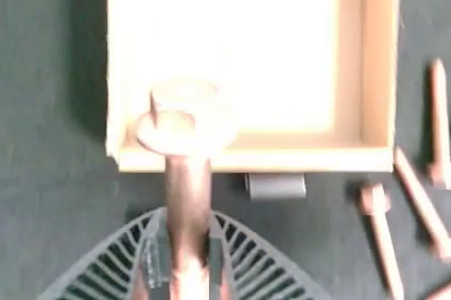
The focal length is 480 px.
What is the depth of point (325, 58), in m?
0.29
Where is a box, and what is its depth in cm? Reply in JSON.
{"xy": [271, 4], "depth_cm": 28.3}
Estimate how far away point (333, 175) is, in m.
0.30
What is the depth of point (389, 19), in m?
0.27
